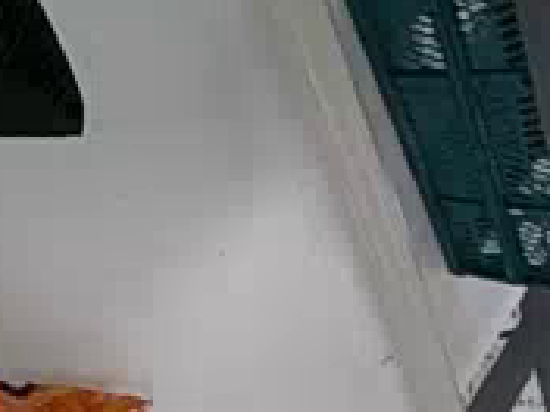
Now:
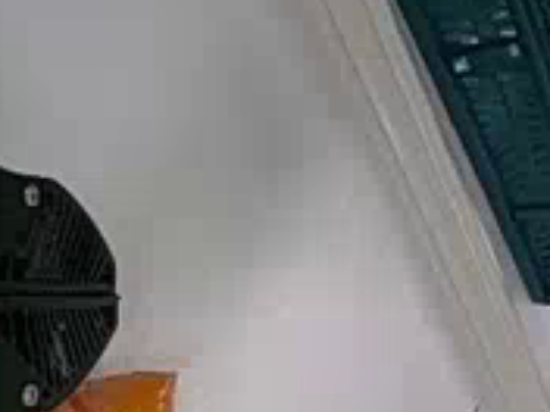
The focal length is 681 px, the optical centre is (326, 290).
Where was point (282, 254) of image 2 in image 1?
[242, 232]
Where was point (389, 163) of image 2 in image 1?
[334, 162]
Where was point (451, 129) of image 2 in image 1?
[392, 132]
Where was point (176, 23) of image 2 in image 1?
[176, 58]
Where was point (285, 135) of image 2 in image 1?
[253, 141]
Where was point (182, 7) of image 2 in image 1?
[181, 46]
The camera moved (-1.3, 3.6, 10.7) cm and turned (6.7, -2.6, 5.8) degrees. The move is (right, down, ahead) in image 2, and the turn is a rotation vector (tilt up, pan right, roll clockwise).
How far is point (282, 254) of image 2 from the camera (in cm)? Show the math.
Match in image 1: (242, 232)
Lens distortion: small
Without the rotation = (242, 232) rotated by (-6.7, 2.6, -5.8) degrees = (272, 319)
Parallax in y = 319 - 254 = 65 px
Pixels from centre = 319 - 290 = 29 px
Depth = (focal length * move down - pixels from centre * move ahead) / parallax = (681 * 3.6 - 29 * 10.7) / 65 = (2451.6 - 310.3) / 65 = 2141.3 / 65 = 32.9 cm
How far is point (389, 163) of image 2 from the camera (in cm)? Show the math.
Match in image 1: (334, 162)
Lens distortion: small
Without the rotation = (334, 162) rotated by (-6.7, 2.6, -5.8) degrees = (356, 241)
Parallax in y = 241 - 163 = 78 px
Pixels from centre = 241 - 290 = -49 px
Depth = (focal length * move down - pixels from centre * move ahead) / parallax = (681 * 3.6 - (-49) * 10.7) / 78 = (2451.6 - (-524.3)) / 78 = 2975.9 / 78 = 38.2 cm
